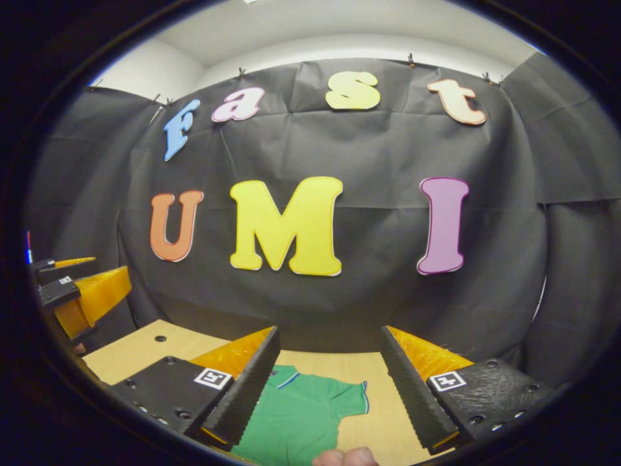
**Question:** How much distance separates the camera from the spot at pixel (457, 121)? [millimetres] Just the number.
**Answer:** 486

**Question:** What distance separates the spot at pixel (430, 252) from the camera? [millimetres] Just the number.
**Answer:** 488

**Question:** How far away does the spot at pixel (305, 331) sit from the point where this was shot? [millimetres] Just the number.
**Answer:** 594

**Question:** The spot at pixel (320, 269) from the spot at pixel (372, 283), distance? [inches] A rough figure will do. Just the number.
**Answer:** 6

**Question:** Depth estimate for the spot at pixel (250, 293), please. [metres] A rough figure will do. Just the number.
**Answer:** 0.60

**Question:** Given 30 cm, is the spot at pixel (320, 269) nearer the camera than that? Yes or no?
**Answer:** no

